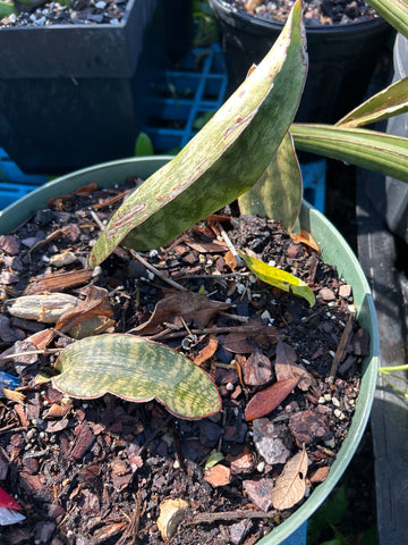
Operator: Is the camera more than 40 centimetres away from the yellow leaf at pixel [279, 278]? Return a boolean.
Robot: True
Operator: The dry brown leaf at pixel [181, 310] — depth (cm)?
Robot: 50.5 centimetres.
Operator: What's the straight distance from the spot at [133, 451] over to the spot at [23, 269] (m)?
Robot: 0.172 metres.
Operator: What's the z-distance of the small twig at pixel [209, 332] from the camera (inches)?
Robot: 19.7 inches.
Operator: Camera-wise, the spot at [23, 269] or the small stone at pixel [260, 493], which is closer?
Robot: The small stone at pixel [260, 493].
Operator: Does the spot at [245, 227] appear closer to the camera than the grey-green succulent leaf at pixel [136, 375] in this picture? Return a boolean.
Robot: False
